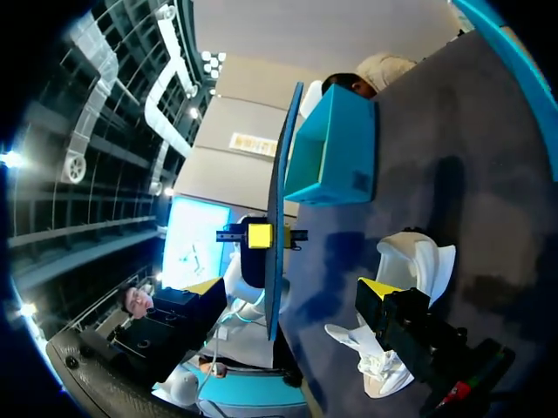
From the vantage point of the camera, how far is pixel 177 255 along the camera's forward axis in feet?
5.281

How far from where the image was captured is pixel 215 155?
2.006m

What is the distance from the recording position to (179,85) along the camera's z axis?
12.784 ft

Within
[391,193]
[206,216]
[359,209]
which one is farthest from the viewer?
[206,216]

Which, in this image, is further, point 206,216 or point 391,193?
point 206,216

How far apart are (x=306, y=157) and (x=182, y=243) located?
1576 millimetres

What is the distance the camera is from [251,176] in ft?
6.774

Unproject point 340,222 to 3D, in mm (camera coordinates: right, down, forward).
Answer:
(146, 25, 536)

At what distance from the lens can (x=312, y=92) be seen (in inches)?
53.40

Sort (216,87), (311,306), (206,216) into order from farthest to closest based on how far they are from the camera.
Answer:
(216,87) → (206,216) → (311,306)

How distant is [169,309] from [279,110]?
2.621 m

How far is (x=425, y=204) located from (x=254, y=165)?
2073mm

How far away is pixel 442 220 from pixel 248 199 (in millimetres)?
1892

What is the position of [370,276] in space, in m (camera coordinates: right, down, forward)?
(0.172, 0.137, 0.360)

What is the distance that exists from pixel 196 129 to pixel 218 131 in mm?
4400

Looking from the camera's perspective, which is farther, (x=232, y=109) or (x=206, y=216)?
(x=232, y=109)

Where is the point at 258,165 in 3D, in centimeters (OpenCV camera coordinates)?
(-39.8, -58.2, 213.9)

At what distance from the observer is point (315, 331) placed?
1.700ft

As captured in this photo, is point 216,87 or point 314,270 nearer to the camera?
point 314,270

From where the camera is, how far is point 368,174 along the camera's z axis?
16.06 inches

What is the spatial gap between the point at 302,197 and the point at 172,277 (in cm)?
178.0

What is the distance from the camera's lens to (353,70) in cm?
118.8

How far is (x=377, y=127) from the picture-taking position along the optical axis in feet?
1.359
